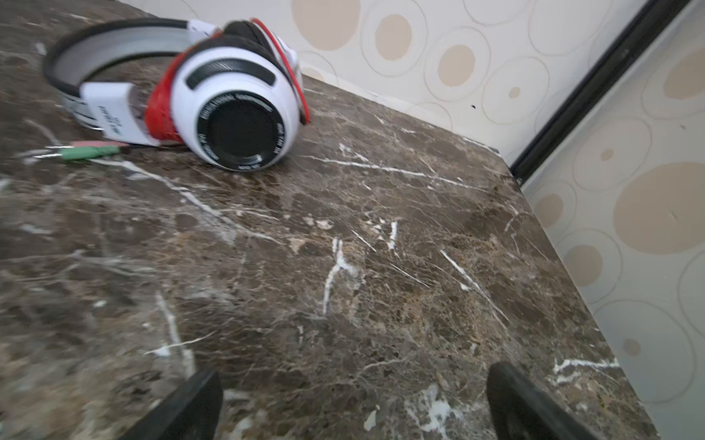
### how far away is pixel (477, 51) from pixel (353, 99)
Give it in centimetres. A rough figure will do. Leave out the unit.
21

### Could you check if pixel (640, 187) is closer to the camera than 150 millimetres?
No

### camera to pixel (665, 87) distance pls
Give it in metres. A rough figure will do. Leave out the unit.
0.35

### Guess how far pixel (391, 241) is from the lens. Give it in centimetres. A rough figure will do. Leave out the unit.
27

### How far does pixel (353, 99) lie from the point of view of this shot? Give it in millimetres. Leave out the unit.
461

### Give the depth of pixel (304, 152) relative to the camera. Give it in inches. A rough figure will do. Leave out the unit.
13

